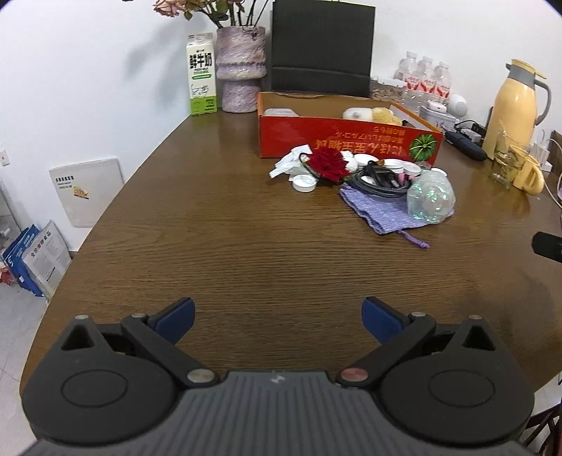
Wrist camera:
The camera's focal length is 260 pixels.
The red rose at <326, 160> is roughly 54 millimetres across.
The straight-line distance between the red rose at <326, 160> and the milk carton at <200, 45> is 511 millimetres.
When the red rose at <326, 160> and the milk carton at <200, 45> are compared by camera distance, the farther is the milk carton.
